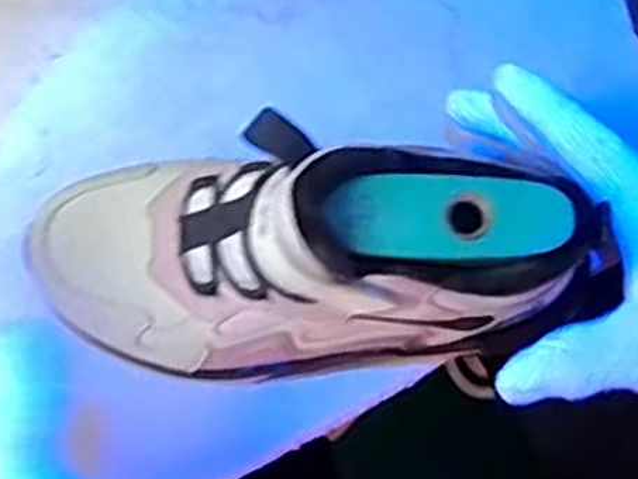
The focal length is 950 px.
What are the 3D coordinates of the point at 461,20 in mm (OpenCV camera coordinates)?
(73, -113, 481)

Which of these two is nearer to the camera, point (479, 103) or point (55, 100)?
point (479, 103)

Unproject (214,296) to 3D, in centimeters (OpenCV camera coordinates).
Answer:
(-4.2, 2.3, 39.9)

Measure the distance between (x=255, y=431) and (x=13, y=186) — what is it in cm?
16.8

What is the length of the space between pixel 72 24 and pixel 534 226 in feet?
0.920

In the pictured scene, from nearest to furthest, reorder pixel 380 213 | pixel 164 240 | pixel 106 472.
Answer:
pixel 380 213
pixel 164 240
pixel 106 472

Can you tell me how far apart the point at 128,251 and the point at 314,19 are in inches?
6.24

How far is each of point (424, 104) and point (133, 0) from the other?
15.8 cm

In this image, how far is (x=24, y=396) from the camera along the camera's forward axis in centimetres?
31.1

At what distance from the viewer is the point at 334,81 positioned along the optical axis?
0.479 metres

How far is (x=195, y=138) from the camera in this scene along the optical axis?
1.573 feet

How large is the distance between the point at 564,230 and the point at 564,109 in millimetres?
71

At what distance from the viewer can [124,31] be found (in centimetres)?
49.1

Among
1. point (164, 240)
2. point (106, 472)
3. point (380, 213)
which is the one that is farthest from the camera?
point (106, 472)

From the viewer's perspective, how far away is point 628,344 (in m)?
0.384

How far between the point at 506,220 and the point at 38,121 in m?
0.264

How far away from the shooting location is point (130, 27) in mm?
490

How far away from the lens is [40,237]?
426 millimetres

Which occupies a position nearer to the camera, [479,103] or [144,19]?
[479,103]

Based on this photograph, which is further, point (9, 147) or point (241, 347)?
point (9, 147)

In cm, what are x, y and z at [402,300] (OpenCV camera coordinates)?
(3.1, 2.3, 35.5)

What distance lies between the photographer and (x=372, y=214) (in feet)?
1.077

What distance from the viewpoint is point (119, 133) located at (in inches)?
19.02
